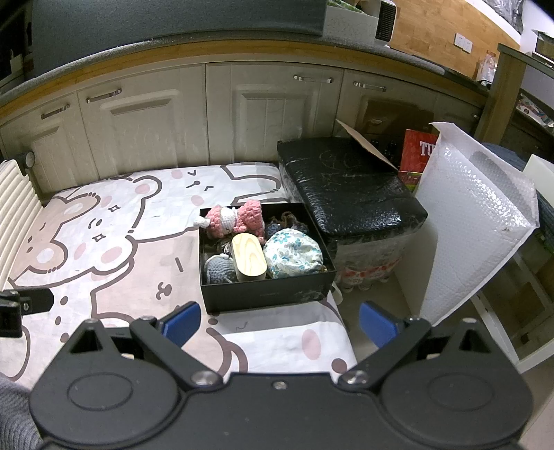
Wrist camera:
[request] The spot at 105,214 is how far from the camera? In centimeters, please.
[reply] In camera coordinates, the spot at 105,214 has a depth of 52 centimeters.
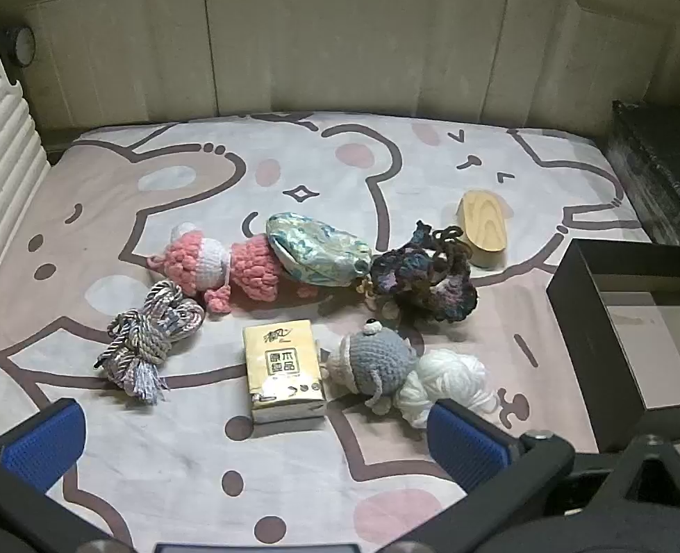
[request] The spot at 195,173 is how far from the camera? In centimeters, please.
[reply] In camera coordinates, the spot at 195,173 has a depth of 56 centimeters.
